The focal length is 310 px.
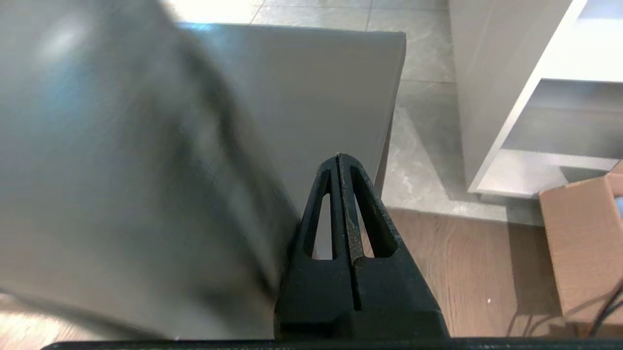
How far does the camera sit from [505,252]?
0.791 meters

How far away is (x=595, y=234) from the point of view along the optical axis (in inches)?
24.21

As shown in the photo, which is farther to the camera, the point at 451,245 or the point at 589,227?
the point at 451,245

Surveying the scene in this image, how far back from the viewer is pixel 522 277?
0.754m

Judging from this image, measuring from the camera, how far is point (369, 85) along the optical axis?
1.112 ft

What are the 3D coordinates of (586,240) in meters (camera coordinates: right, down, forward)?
(0.547, 0.125, 0.622)

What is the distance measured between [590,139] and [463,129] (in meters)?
0.323

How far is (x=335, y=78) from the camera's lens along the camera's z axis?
345mm

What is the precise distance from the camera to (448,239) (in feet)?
2.705

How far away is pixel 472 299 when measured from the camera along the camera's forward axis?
0.734 metres

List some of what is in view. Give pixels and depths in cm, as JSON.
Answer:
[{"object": "cardboard box", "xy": [583, 243], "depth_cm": 62.1}]

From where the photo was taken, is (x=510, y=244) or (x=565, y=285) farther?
(x=510, y=244)

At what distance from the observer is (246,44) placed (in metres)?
0.396

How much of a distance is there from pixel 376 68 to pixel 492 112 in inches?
20.64

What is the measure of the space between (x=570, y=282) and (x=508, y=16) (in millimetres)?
582

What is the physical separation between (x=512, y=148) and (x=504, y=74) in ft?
0.891

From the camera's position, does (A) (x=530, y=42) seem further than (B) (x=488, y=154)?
No

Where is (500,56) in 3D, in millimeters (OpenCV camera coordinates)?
(437, -284, 723)
